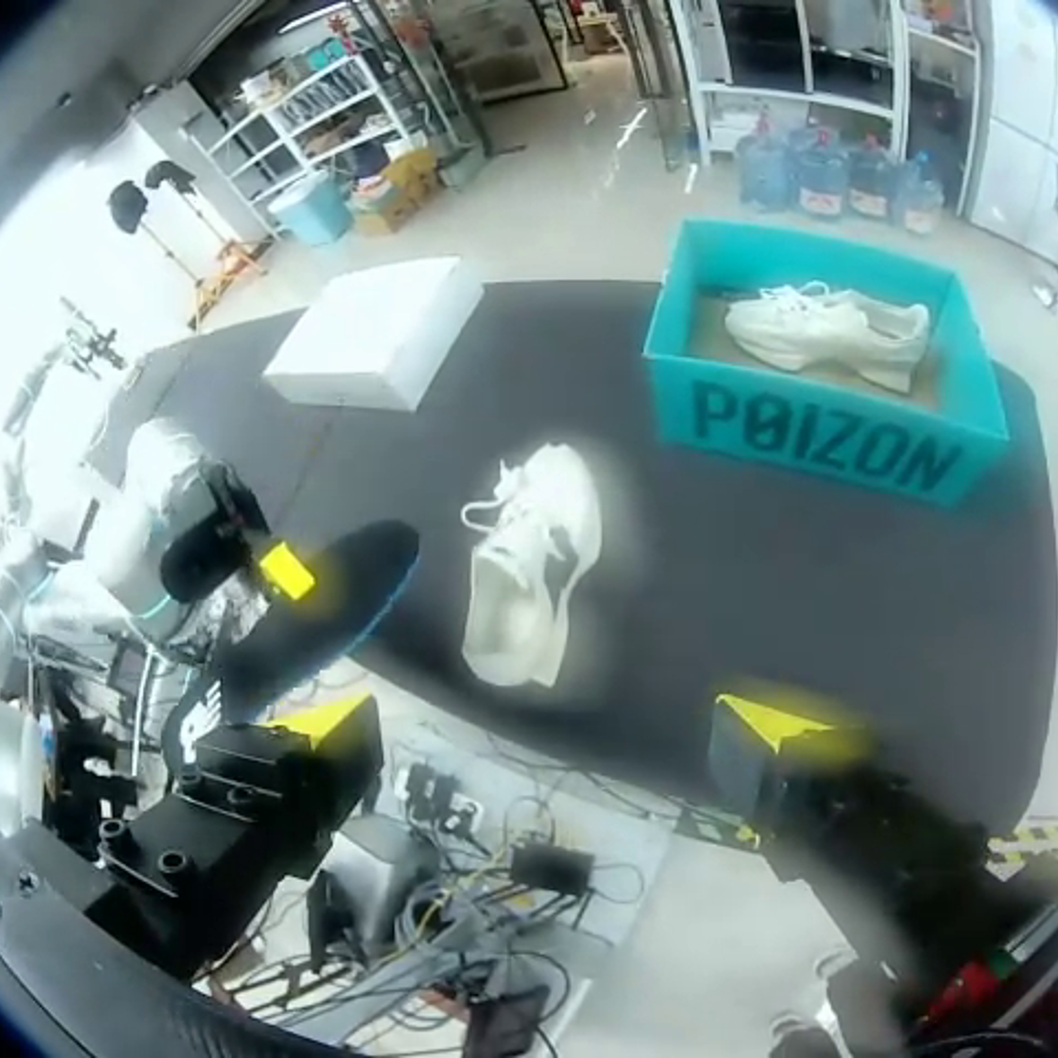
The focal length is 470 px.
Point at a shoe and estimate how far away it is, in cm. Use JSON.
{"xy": [538, 549], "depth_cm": 46.7}
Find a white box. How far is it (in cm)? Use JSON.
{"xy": [373, 340], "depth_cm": 68.2}
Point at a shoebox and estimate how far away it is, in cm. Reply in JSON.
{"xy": [926, 441], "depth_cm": 35.1}
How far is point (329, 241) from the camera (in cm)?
296.9
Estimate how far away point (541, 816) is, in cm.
101.6
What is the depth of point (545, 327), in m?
0.705
